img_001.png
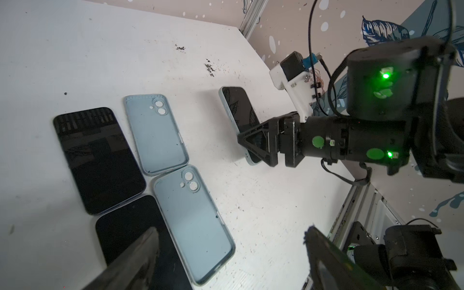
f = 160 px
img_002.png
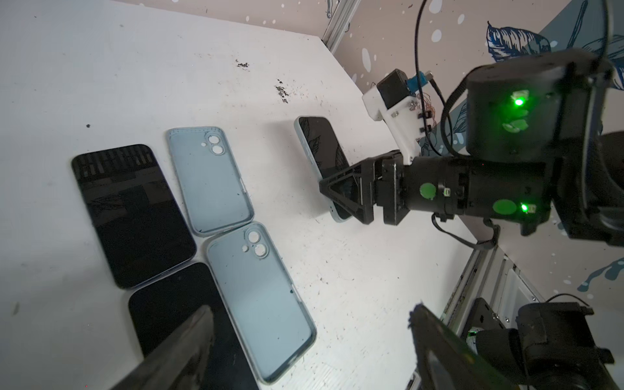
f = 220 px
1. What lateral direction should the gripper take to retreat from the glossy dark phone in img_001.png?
right
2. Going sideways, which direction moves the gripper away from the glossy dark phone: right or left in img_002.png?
right
